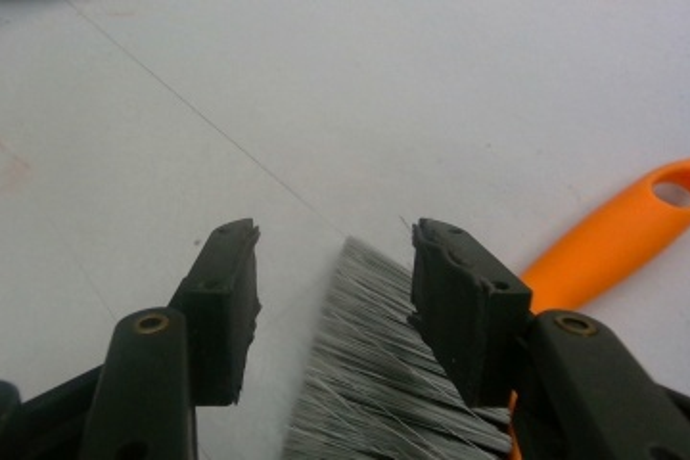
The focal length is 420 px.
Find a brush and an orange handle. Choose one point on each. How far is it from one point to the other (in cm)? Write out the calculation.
Brush: pixel (378, 409), depth ≈ 14.0 cm
Orange handle: pixel (621, 234), depth ≈ 15.4 cm
Offset in the image plane ≈ 11.1 cm
Depth offset = 15.4 - 14.0 = 1.4 cm
Distance = sqrt(offset in the image plane^2 + depth offset^2) = sqrt(11.1^2 + 1.4^2) = 11.2 cm
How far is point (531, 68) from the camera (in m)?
0.223
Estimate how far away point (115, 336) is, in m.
0.066
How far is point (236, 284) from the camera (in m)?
0.079
